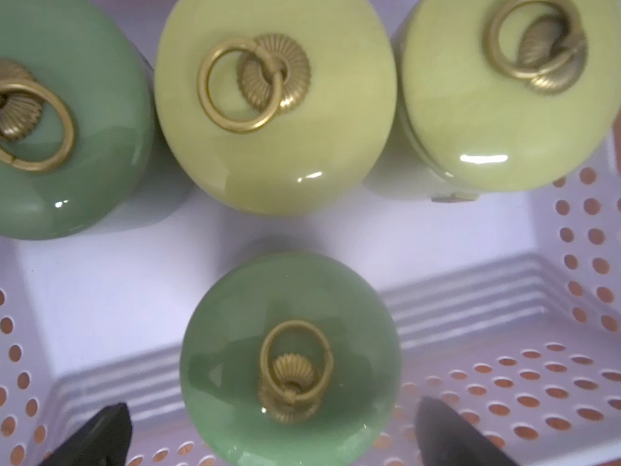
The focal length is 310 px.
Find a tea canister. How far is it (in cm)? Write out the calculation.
Pixel: (275, 119)
Endpoints: (155, 83), (395, 83)
Span in pixels = 395 - 155 = 240 px
True span ≈ 8.0 cm
Depth = focal length × true span / span in pixels = 310 × 8.0 / 240 = 10.3 cm
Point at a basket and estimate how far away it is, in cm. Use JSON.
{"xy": [552, 292], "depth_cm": 19.1}
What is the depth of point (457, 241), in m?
0.196
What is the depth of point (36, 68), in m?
0.096
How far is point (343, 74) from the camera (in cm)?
10.2
